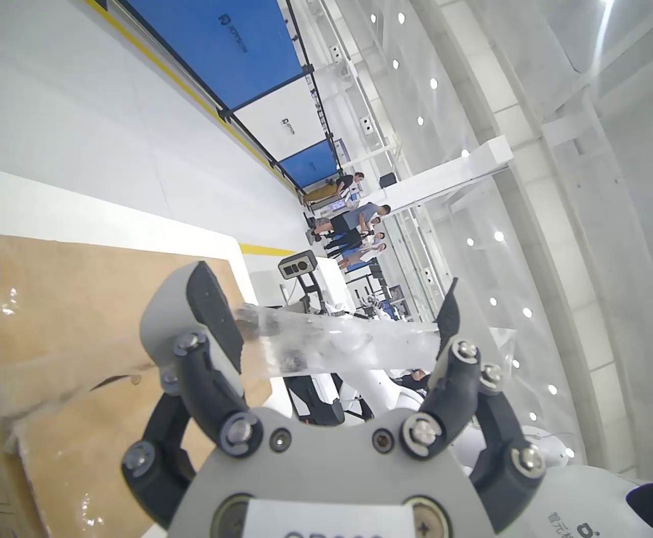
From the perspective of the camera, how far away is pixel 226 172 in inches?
92.91

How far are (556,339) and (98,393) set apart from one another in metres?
6.411

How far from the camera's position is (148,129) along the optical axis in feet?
4.878

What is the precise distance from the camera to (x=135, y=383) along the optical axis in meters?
0.184

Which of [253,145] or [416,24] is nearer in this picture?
[253,145]

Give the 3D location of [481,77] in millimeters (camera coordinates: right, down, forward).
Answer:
(2587, -3361, 4015)

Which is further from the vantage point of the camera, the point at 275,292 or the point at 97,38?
the point at 275,292

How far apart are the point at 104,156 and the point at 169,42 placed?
4.707ft

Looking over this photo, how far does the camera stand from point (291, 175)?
4562 mm

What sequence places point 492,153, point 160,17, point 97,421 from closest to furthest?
point 97,421 → point 160,17 → point 492,153

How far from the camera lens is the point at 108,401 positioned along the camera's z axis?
16.1 cm

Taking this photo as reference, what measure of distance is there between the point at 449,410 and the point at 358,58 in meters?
7.695

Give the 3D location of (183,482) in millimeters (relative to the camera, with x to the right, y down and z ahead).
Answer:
(-41, 59, 63)

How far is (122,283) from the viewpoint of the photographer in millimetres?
214

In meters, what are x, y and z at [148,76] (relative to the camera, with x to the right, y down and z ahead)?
(-1.336, -1.391, 1.633)

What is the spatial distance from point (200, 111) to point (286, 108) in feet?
3.694

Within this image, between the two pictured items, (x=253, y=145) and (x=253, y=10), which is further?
(x=253, y=145)

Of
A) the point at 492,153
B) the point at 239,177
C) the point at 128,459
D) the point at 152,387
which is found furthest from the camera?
the point at 492,153

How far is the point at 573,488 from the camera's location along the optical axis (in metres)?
0.302

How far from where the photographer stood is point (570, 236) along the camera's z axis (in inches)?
158.21

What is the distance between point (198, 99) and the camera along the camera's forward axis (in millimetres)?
2268

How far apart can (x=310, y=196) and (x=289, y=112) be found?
7.509 ft

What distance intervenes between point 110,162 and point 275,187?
2803mm
